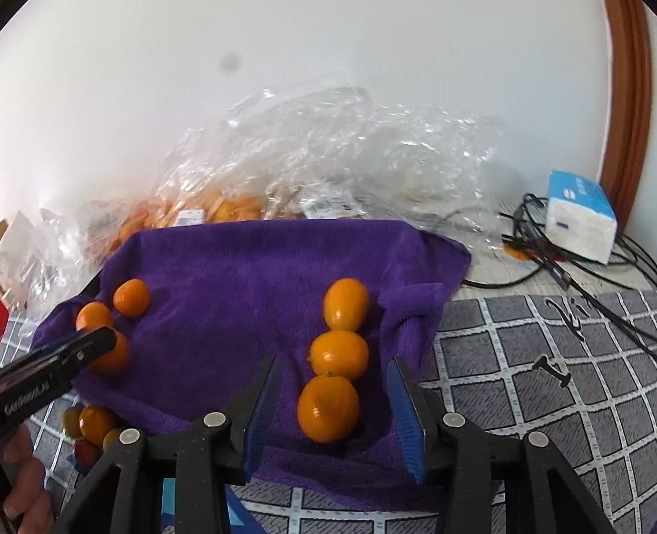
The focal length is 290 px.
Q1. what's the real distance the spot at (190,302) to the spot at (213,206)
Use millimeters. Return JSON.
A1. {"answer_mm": 142}

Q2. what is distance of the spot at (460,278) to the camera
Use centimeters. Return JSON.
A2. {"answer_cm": 23.4}

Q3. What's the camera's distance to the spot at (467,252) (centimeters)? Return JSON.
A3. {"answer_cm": 23.7}

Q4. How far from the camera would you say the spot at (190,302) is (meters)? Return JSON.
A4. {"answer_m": 0.248}

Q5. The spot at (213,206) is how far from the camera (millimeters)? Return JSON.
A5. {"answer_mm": 339}

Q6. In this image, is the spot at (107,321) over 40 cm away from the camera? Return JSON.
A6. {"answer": false}

